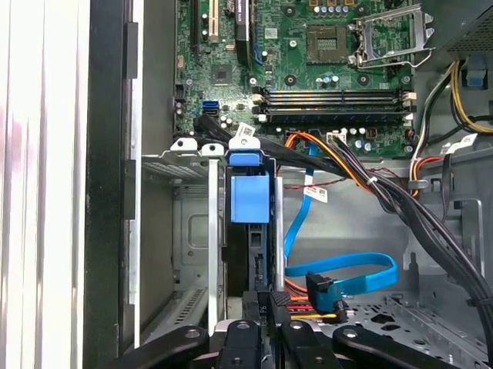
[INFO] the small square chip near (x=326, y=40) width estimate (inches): 1.6
